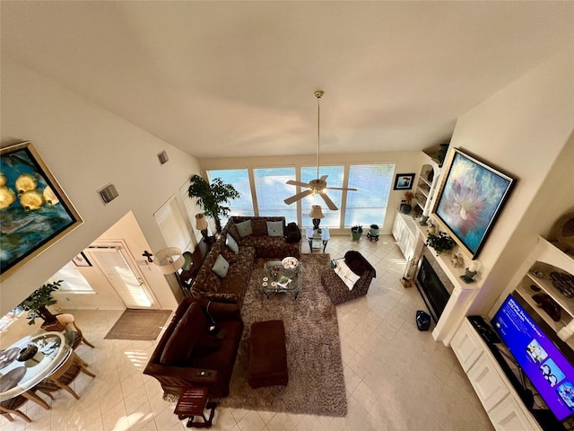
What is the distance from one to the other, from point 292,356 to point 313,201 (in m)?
4.03

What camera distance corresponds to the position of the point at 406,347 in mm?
4098

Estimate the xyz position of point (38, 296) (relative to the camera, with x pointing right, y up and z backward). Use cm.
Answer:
(-406, -133, -378)

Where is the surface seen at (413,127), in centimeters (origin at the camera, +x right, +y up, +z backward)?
(240, 165, -438)

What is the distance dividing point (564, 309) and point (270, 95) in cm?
415

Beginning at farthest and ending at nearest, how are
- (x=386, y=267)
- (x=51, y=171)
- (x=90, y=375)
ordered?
(x=386, y=267), (x=90, y=375), (x=51, y=171)

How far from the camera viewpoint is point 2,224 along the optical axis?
2.05 m

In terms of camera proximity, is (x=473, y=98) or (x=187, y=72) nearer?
(x=187, y=72)

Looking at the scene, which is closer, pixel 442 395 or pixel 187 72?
pixel 187 72

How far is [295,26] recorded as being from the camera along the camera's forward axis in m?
2.02

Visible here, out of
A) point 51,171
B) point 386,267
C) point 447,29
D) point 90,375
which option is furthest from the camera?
point 386,267

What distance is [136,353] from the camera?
428cm

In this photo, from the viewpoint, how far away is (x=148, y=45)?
7.13 ft

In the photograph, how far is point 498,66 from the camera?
2523 millimetres

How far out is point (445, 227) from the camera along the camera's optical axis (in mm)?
3988

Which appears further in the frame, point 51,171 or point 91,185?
point 91,185

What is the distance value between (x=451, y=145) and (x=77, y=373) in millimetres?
7327

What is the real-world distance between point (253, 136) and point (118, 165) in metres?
2.31

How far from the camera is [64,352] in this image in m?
3.56

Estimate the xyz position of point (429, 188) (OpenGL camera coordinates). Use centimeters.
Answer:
(350, 67, -570)

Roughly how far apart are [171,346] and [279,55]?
4.01 m

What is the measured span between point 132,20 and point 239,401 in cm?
476

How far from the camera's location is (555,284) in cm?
262
